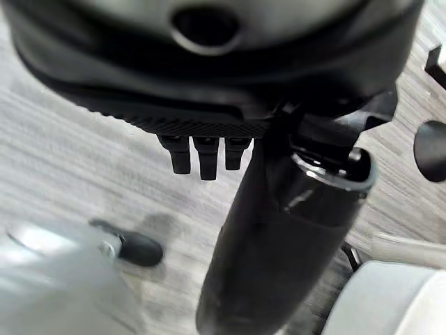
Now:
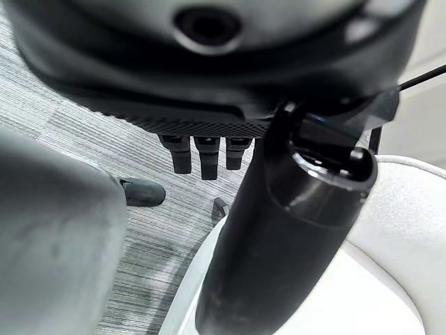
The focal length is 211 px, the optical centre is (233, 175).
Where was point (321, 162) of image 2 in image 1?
on the gripper
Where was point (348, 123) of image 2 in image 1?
on the gripper
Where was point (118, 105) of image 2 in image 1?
on the gripper
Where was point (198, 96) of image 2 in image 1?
on the gripper
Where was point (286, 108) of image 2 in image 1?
on the gripper
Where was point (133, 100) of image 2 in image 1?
on the gripper
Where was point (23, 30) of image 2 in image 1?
on the gripper
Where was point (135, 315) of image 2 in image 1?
out of view
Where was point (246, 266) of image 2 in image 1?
on the gripper
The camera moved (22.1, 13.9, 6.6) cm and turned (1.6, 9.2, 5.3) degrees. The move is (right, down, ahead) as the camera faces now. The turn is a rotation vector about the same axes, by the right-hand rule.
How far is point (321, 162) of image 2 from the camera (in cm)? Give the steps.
In image 1: it moves with the camera, so can't triangulate
Estimated depth ~ 6.9 cm
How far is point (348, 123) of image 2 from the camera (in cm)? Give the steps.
In image 1: it moves with the camera, so can't triangulate
Estimated depth ~ 6.4 cm
